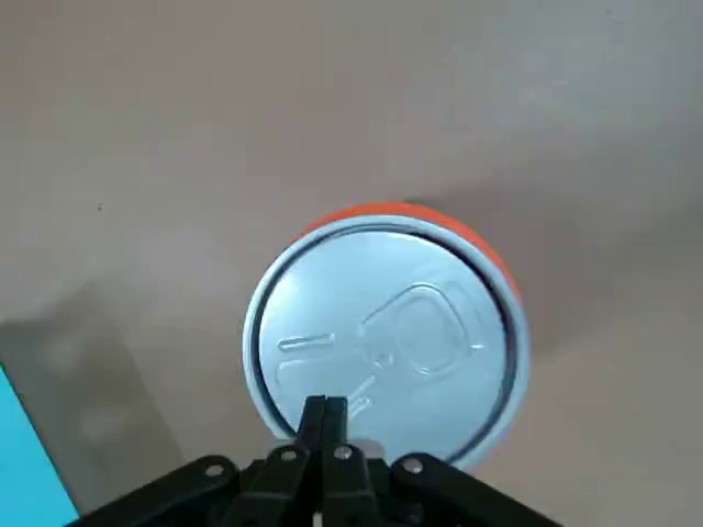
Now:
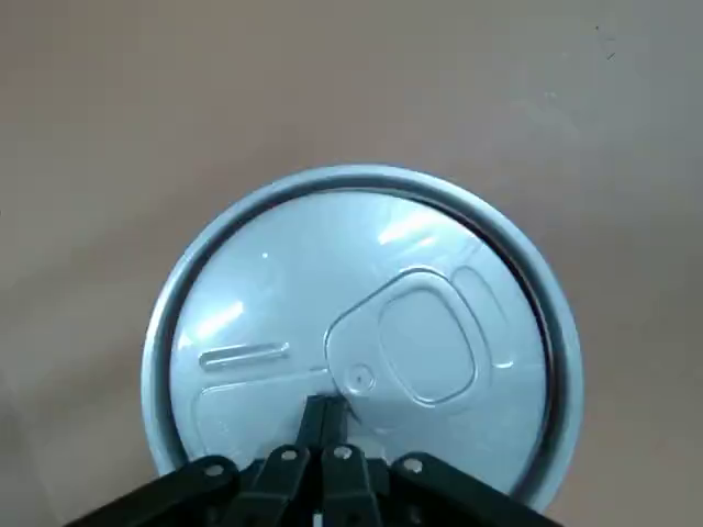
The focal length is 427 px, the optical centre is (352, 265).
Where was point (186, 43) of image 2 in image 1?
[232, 51]
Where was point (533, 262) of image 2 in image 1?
[500, 282]
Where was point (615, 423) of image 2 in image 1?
[604, 367]
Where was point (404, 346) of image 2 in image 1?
[413, 337]
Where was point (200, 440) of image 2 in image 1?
[281, 396]
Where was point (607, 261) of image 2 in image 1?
[606, 234]
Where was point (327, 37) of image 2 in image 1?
[356, 38]
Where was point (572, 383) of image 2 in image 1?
[524, 362]
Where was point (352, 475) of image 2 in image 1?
on the gripper
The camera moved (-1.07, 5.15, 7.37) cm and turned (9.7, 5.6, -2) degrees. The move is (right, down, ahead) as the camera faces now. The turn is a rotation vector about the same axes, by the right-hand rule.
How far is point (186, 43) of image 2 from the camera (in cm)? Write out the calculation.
Match in image 1: (232, 51)
Lens distortion: small
Corrected for the turn = (232, 51) rotated by (-9.7, -5.6, 2) degrees = (202, 126)
Shift in y = 126 - 43 = 83 px
Pixels from centre = 126 - 265 = -139 px
Depth = (focal length · move down - pixels from centre · move ahead) / shift = (427 · 5.15 - (-139) · 7.37) / 83 = (2199.05 - (-1024.43)) / 83 = 3223.48 / 83 = 38.8 cm
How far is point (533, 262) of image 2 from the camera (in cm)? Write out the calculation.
Match in image 1: (500, 282)
Lens distortion: small
Corrected for the turn = (500, 282) rotated by (-9.7, -5.6, 2) degrees = (455, 359)
Shift in y = 359 - 262 = 97 px
Pixels from centre = 359 - 265 = 94 px
Depth = (focal length · move down - pixels from centre · move ahead) / shift = (427 · 5.15 - 94 · 7.37) / 97 = (2199.05 - 692.78) / 97 = 1506.27 / 97 = 15.5 cm
